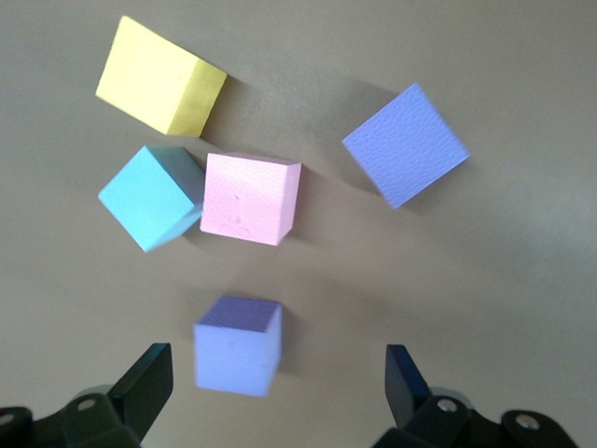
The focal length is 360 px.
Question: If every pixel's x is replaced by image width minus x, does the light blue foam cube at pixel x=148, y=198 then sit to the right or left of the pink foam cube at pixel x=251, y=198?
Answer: Right.

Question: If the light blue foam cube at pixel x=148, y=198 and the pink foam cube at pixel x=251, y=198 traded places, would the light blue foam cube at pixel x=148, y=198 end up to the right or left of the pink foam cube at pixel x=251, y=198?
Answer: Right.

